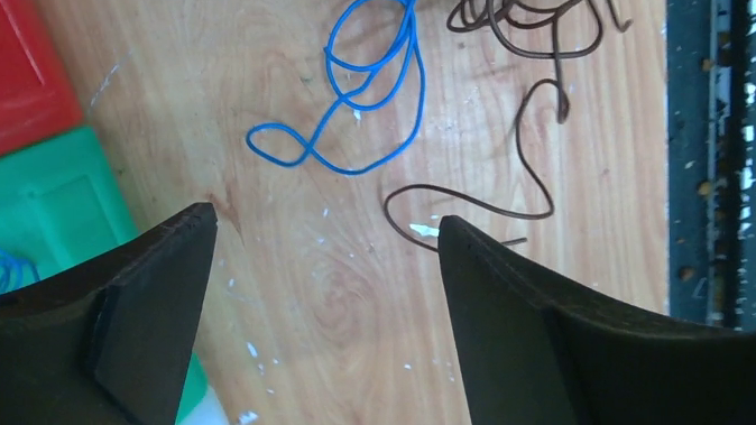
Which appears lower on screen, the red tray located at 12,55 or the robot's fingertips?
The robot's fingertips are lower in the shot.
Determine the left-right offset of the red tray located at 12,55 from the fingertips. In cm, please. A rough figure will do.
Approximately 10 cm left.
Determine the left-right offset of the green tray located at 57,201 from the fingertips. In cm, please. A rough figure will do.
Approximately 9 cm left.
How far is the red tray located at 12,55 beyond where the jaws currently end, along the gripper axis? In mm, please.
Still 38 mm.
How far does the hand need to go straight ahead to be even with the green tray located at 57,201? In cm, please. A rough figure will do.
1 cm more.
